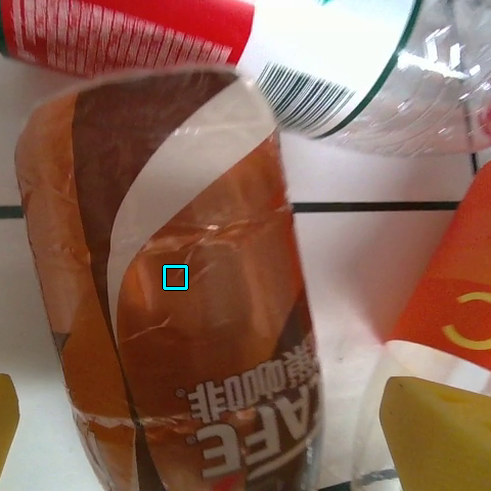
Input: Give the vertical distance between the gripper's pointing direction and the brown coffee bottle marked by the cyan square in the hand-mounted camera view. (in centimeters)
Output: Up by 3.7 cm
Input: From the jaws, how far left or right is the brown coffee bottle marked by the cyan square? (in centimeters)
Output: Left by 0.4 cm
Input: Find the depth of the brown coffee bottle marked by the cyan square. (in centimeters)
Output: About 6.9 cm
